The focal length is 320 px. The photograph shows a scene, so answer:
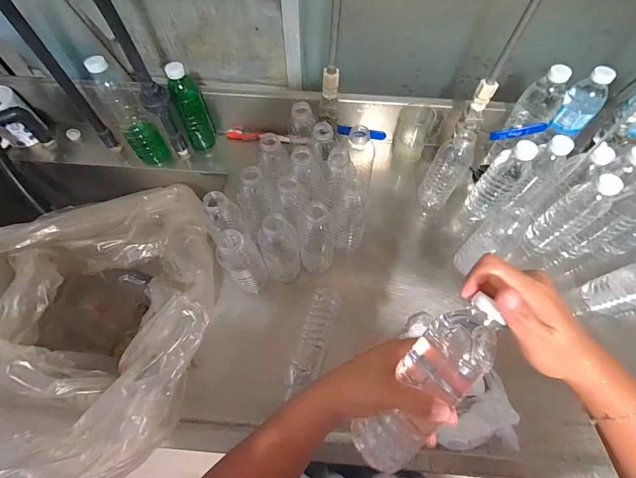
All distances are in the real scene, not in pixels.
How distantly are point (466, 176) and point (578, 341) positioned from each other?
49.8 centimetres

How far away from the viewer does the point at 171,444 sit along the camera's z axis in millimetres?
420

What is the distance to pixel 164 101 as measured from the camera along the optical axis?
0.59 metres

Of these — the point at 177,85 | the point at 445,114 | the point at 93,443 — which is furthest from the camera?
the point at 445,114

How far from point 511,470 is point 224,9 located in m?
0.92

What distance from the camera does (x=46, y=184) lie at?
2.581 feet

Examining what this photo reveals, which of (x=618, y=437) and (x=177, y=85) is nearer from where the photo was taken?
(x=618, y=437)

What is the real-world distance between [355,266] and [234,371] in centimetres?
27.4

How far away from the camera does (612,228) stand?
1.775 ft

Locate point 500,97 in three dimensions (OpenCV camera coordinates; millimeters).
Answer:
(381, -295, 676)

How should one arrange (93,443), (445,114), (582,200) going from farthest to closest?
(445,114) > (582,200) > (93,443)

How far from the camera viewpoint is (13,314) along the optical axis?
1.641 feet

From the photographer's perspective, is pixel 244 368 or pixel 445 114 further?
pixel 445 114

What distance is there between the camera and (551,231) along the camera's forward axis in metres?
0.55

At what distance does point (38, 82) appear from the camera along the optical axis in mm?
669

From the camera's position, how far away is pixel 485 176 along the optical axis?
56.3 centimetres

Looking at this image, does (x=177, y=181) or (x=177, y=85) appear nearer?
(x=177, y=85)

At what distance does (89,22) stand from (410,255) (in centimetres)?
83.0

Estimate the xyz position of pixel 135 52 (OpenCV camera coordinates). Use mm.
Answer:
(-285, -290, 506)

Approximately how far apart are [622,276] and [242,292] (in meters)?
0.60

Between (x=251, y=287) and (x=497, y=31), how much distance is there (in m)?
0.65

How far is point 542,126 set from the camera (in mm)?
519

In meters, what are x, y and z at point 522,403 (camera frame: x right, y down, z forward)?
(0.293, 0.235, 0.465)
